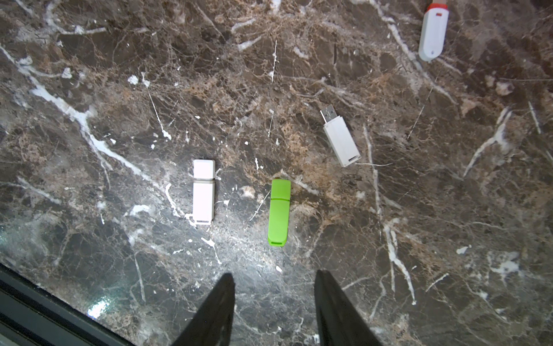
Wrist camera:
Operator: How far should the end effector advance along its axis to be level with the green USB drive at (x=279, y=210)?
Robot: 8 cm
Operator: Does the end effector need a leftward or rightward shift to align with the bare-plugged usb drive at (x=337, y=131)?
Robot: right
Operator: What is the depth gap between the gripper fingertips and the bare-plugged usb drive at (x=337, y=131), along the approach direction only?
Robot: 11 cm
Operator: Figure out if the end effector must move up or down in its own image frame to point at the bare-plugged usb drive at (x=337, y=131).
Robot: up
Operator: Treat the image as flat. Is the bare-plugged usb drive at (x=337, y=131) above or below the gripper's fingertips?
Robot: above
